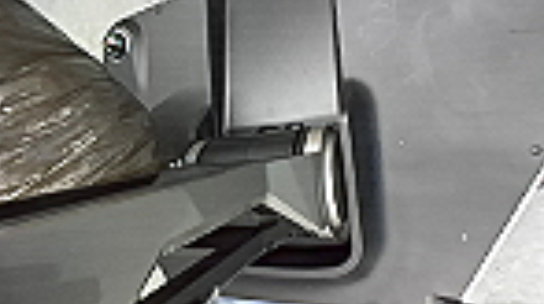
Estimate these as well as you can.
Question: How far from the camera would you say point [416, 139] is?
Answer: about 355 mm

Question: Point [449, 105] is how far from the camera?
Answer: about 350 mm

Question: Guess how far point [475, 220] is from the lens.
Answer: about 331 mm

